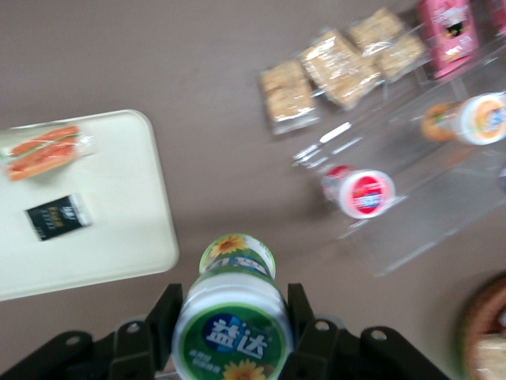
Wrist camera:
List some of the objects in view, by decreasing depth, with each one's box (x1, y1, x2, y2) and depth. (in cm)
brown round basket: [461, 274, 506, 380]; 53.4 cm
clear plastic tray: [294, 40, 506, 275]; 51.8 cm
white tray: [0, 110, 179, 301]; 48.5 cm
black snack packet: [25, 195, 91, 241]; 46.0 cm
wrapped beige cracker: [300, 29, 381, 109]; 44.5 cm
wrapped beige cracker: [349, 8, 429, 82]; 44.2 cm
wrapped beige cracker: [261, 59, 315, 123]; 43.8 cm
pink snack package: [418, 0, 478, 78]; 41.6 cm
red and white bottle: [321, 165, 395, 219]; 33.8 cm
orange and white bottle: [421, 93, 506, 145]; 33.6 cm

